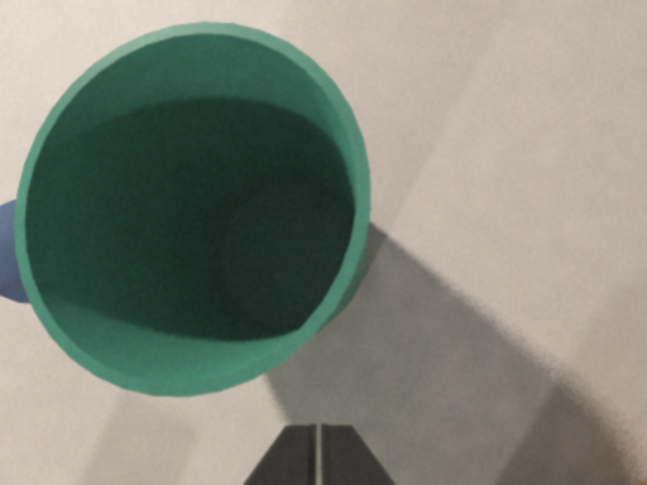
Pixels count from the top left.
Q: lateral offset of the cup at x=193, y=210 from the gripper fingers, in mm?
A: Left 45 mm
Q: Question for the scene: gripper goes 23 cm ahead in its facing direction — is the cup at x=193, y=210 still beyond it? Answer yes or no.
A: No
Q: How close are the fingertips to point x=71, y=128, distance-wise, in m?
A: ~0.098 m
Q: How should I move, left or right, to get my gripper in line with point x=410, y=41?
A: Right
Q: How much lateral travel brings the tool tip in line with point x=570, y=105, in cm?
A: Right 9.5 cm
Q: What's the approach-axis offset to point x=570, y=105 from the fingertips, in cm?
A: ~11.1 cm
